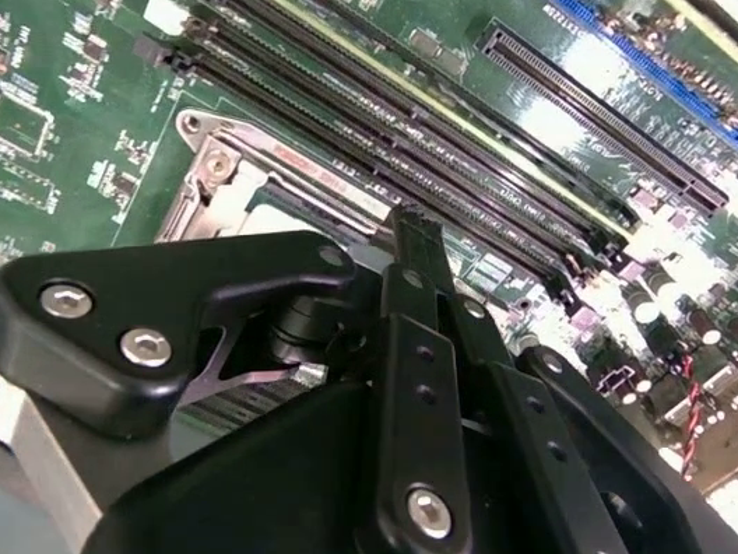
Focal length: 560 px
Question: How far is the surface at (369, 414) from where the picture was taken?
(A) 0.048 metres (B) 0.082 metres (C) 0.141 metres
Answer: (B)

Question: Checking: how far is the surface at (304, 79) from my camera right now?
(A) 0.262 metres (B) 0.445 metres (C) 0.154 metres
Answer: (C)

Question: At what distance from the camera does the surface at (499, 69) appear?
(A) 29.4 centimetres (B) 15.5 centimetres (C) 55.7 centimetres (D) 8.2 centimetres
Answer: (B)

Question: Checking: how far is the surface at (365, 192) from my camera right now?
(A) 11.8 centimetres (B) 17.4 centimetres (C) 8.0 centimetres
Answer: (B)

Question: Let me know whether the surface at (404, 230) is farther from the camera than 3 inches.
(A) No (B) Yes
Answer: (B)

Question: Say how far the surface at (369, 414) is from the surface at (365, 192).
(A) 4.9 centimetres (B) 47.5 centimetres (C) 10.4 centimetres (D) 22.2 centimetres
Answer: (C)

